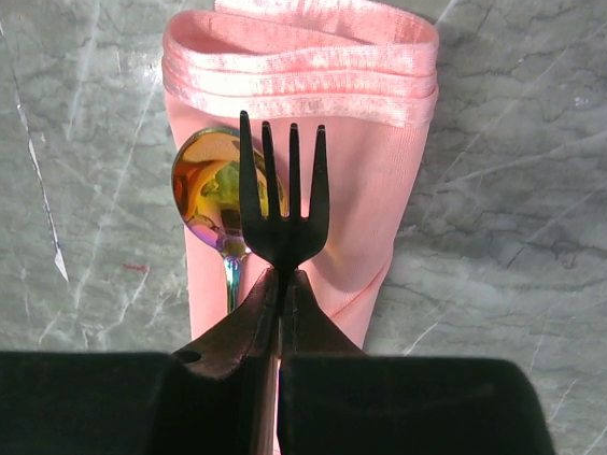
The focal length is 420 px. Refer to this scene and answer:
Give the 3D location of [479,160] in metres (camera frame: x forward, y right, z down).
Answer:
(0.144, 0.060, -0.023)

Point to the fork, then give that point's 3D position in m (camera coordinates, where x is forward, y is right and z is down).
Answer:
(284, 239), at (0.134, -0.006, 0.004)

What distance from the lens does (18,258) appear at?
0.797 ft

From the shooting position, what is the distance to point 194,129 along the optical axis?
0.478 ft

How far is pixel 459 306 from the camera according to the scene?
17.8cm

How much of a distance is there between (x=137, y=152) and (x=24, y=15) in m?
0.064

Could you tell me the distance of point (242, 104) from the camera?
121 millimetres

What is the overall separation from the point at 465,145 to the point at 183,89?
0.093 m

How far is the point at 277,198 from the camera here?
12.6 centimetres

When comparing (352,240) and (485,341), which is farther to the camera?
(485,341)

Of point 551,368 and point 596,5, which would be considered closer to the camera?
point 596,5

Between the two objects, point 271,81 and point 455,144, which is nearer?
point 271,81

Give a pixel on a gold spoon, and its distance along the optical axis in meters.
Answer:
(205, 190), 0.153 meters

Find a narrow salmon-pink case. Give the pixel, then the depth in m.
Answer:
(363, 155), 0.140 m

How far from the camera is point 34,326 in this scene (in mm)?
278

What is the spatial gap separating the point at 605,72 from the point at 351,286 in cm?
10.9

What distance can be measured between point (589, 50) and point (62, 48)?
0.182m

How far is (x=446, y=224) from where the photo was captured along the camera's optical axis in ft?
0.526

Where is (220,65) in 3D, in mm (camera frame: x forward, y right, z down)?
(116, -23, -45)

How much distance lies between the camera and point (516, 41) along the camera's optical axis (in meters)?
0.123
